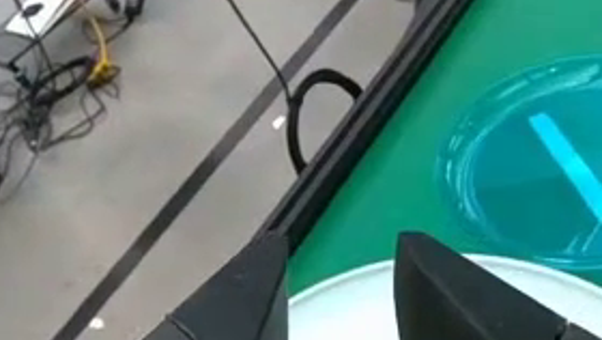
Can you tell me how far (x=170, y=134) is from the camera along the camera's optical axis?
82.48 inches

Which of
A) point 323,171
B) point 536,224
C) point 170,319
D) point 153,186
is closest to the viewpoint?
point 170,319

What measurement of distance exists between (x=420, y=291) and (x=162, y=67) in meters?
2.403

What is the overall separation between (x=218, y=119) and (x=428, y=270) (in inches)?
78.20

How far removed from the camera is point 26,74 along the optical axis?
267.0cm

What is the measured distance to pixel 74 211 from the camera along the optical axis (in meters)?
2.002

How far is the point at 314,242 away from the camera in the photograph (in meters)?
0.430

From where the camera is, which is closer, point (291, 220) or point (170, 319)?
point (170, 319)

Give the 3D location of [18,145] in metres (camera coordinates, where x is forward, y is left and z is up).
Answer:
(2.408, 0.990, 0.087)

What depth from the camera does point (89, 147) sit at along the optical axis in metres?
2.225

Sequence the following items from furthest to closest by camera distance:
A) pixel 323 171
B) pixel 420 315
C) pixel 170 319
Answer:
pixel 323 171
pixel 420 315
pixel 170 319

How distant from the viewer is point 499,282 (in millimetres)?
86

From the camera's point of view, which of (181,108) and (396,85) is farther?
(181,108)

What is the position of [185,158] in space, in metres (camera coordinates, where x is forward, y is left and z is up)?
(1.984, 0.330, 0.035)

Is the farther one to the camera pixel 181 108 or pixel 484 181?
pixel 181 108

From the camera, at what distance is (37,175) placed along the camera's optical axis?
2224 mm

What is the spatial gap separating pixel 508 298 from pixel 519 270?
0.269 metres

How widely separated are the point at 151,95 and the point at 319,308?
202.8cm

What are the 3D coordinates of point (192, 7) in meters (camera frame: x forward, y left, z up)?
(2.655, 0.419, 0.625)

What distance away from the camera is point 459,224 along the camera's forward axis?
397mm

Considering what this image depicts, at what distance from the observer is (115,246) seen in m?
1.830

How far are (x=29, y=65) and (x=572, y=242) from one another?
2.661m

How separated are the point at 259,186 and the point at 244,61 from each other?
2.002 ft
